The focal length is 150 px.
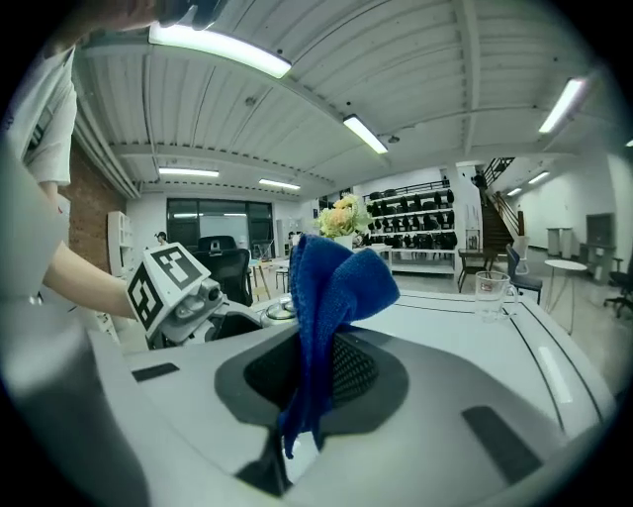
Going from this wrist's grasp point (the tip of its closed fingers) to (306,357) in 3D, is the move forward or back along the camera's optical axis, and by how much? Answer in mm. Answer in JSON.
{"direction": "back", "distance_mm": 22}

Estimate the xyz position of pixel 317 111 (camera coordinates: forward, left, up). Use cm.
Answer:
(151.3, -0.5, 179.5)

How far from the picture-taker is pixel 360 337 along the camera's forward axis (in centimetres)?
7.9

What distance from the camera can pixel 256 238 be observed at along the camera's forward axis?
4392 millimetres

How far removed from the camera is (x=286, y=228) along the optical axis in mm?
4450

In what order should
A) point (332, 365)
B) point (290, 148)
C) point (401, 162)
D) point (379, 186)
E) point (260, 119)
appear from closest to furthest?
1. point (332, 365)
2. point (260, 119)
3. point (290, 148)
4. point (401, 162)
5. point (379, 186)

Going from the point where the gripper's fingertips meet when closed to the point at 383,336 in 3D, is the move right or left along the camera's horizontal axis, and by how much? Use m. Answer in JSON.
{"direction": "right", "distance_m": 0.046}

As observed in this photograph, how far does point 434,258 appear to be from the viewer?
315.5 cm

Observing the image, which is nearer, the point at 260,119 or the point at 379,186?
the point at 260,119

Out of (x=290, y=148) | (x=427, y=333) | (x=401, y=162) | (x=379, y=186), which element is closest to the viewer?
(x=427, y=333)

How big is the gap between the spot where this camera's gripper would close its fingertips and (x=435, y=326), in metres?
0.318

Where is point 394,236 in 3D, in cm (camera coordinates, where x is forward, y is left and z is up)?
(319.8, -176.3, 32.0)

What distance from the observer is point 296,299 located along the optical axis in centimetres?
9.4

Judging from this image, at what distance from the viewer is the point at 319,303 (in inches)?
3.69

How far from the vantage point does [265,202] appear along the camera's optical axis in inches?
176.89

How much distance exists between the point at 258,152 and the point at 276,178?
40.42 inches

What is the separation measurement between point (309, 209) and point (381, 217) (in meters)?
2.320

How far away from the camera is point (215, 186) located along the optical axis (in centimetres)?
358.8

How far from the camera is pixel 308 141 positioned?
2358mm

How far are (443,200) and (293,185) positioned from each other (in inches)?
139.01

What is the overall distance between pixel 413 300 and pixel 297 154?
3.308 m

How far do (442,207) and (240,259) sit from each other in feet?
11.477

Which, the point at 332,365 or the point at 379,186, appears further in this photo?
the point at 379,186

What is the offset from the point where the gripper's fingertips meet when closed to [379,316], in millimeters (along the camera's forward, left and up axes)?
(227, -159, -111)

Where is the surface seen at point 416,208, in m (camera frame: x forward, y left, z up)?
(2.752, -2.103, 0.882)

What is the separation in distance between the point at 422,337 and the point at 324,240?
0.298m

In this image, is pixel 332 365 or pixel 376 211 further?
pixel 376 211
